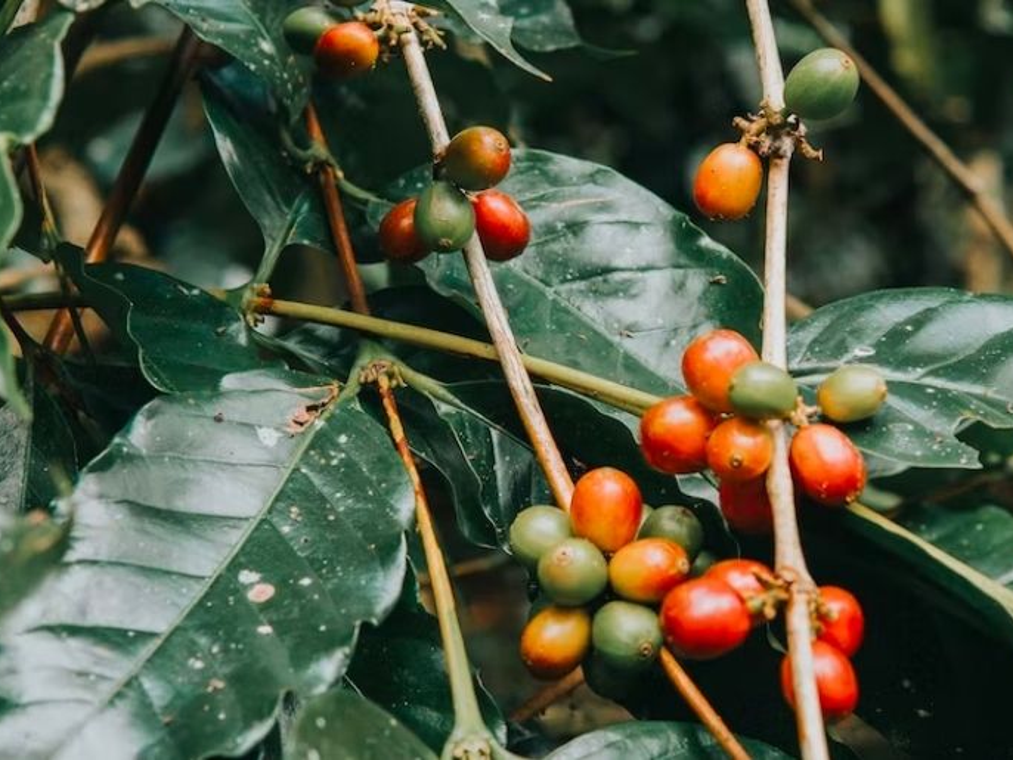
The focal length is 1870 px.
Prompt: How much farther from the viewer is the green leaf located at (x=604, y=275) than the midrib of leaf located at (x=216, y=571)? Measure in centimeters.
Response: Roughly 5.8 centimetres

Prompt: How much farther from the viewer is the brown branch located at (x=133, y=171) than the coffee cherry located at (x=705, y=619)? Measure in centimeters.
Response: Roughly 12.1 centimetres

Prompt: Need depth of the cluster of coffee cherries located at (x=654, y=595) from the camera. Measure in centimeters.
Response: Roughly 29.7 centimetres

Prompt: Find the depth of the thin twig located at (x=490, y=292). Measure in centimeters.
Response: Roughly 32.6 centimetres

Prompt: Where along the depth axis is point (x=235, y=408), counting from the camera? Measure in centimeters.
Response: Roughly 32.2 centimetres

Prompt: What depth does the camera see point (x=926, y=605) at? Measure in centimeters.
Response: Roughly 35.3 centimetres

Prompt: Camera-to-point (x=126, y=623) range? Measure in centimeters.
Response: Roughly 28.6 centimetres

